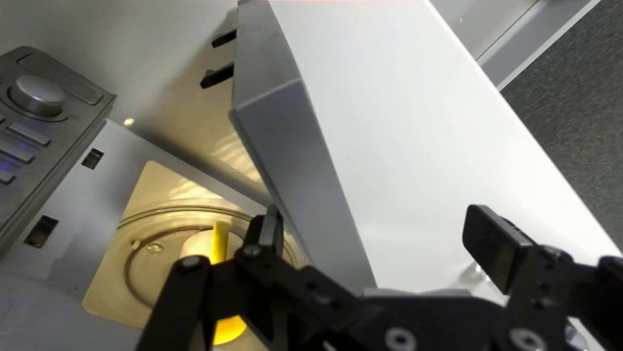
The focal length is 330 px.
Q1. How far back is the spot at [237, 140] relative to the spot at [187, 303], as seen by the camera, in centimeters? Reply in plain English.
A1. That's about 30.3 cm.

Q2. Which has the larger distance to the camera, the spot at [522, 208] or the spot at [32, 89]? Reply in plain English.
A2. The spot at [522, 208] lies farther out.

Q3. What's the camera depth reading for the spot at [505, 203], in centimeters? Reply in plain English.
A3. Depth: 53.1 cm.

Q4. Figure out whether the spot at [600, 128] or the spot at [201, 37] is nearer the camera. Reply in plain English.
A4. The spot at [201, 37] is nearer.

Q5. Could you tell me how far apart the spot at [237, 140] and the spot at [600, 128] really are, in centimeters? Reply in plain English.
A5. It's about 201.4 cm.

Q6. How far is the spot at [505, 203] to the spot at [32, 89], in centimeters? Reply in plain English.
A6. Estimated: 60.0 cm.

